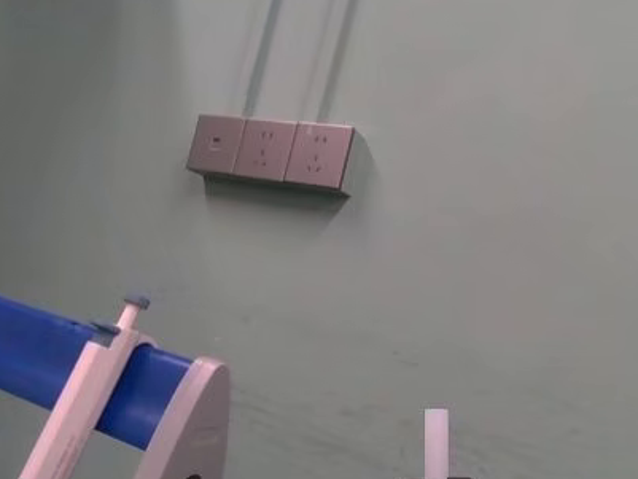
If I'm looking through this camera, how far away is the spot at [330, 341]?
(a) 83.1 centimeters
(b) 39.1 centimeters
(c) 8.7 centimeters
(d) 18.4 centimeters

(a)

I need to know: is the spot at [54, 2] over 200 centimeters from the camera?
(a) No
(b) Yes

(a)

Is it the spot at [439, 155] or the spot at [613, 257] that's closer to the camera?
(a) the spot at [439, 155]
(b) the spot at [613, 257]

(b)

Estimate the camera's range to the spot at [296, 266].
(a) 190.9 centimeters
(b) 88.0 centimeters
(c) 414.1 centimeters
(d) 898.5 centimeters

(b)

